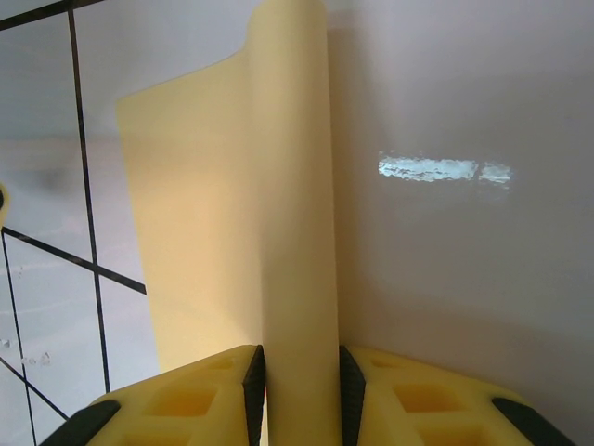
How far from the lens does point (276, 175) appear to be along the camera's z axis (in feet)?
0.242

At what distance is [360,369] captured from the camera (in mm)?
74

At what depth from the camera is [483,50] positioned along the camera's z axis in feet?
0.207

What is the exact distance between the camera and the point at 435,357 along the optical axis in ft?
0.256

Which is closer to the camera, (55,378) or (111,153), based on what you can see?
(111,153)

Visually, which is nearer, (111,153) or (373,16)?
(373,16)

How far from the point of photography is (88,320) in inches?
6.54

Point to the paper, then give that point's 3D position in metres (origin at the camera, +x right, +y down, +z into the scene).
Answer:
(213, 203), at (-0.024, -0.007, 0.107)

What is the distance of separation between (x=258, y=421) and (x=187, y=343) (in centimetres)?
4.9

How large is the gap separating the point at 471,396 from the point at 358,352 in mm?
25

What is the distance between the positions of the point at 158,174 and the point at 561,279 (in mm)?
110

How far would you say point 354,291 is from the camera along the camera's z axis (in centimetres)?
8.6

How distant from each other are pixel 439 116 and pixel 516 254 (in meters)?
0.029

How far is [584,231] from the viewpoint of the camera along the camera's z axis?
0.060 meters

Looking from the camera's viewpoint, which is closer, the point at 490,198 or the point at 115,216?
the point at 490,198

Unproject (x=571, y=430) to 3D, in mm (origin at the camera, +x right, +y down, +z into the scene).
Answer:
(50, 37, 66)

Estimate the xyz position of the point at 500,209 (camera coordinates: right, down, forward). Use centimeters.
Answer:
(3.7, -0.3, 6.6)

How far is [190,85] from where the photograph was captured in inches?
4.08
